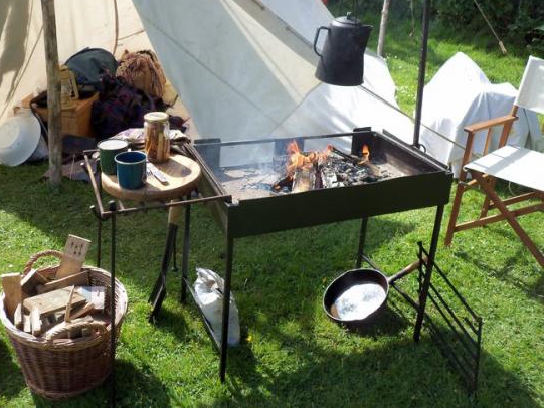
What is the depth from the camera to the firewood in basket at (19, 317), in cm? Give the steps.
Edge pixels: (19, 303), (18, 328)
Real span across the line of sight ≈ 11.1 cm
Apparent span = √((19 - 18)² + (328 - 303)²) = 25 px
Focal length ≈ 580 px
Distance from the camera = focal length × real span / apparent span = 580 × 11.1 / 25 = 257.5 cm
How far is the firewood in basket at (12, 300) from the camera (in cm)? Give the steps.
Edge pixels: (9, 273), (12, 321)
Real span across the line of sight ≈ 21.7 cm
Apparent span = √((12 - 9)² + (321 - 273)²) = 48 px
Distance from the camera = focal length × real span / apparent span = 580 × 21.7 / 48 = 262.2 cm
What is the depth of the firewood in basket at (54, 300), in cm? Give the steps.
Edge pixels: (25, 309), (80, 294)
Real span across the line of sight ≈ 25.9 cm
Apparent span = √((80 - 25)² + (309 - 294)²) = 57 px
Distance from the camera = focal length × real span / apparent span = 580 × 25.9 / 57 = 263.5 cm
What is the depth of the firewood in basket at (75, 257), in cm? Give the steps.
Edge pixels: (71, 234), (57, 279)
Real span across the line of sight ≈ 22.9 cm
Apparent span = √((71 - 57)² + (279 - 234)²) = 47 px
Distance from the camera = focal length × real span / apparent span = 580 × 22.9 / 47 = 282.6 cm
